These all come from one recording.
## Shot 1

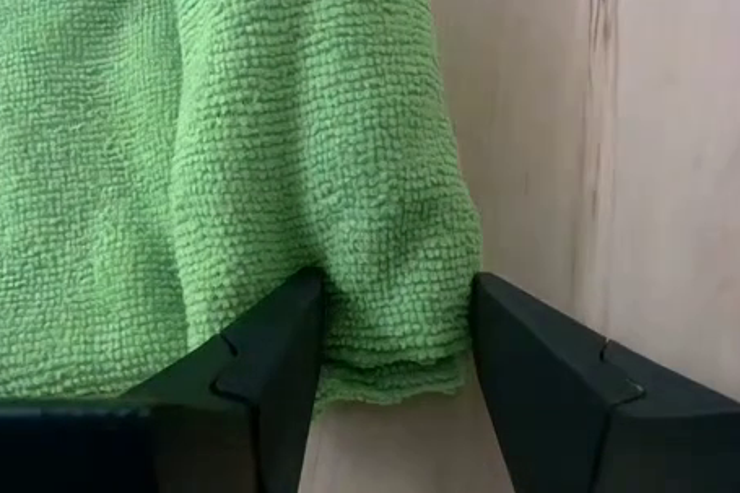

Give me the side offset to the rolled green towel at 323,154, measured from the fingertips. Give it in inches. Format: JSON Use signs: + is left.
{"left_in": 0.6}

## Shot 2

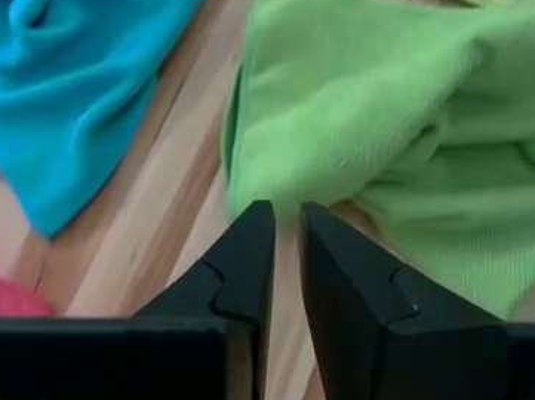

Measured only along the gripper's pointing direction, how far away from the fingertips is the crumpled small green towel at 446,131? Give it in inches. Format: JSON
{"answer_in": 5.4}

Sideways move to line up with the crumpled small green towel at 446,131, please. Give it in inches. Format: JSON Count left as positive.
{"left_in": -3.6}

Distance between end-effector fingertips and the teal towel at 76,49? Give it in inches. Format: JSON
{"answer_in": 9.7}

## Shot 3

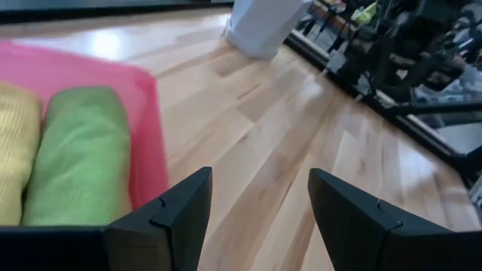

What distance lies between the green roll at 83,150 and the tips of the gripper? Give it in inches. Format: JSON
{"answer_in": 5.5}

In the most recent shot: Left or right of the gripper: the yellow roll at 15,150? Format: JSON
{"answer": "left"}

